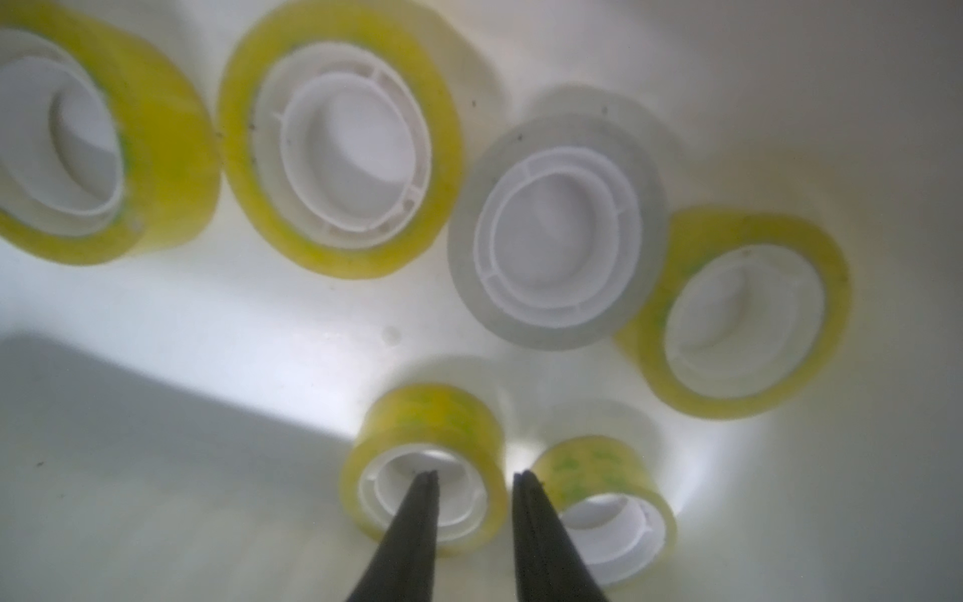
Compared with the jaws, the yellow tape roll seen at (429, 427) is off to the left.
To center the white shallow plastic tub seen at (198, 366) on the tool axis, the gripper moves 8.4 cm to the left and 2.4 cm up.
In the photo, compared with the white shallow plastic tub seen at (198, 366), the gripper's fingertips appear lower.
